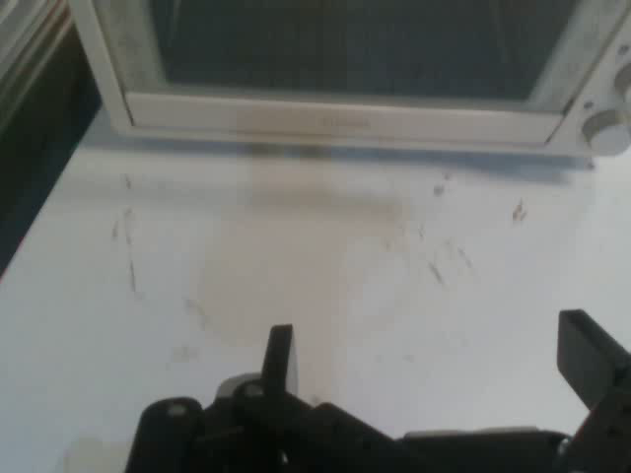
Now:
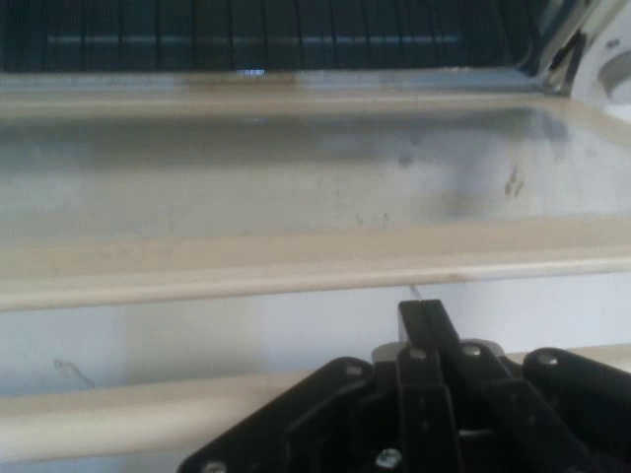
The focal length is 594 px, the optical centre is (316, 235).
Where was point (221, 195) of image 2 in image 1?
[309, 205]
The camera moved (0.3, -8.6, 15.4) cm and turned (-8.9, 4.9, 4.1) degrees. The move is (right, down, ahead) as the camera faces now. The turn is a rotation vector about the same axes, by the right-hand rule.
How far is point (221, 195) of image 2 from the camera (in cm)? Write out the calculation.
Match in image 1: (309, 205)
Lens distortion: small
Corrected for the turn = (309, 205) rotated by (8.9, -4.9, -4.1) degrees = (252, 113)
Parallax in y = 113 - 195 = -82 px
Pixels from centre = 113 - 235 = -122 px
Depth = (focal length * move down - pixels from centre * move ahead) / parallax = (594 * (-8.6) - (-122) * 15.4) / (-82) = (-5108.4 - (-1878.8)) / (-82) = -3229.6 / (-82) = 39.4 cm
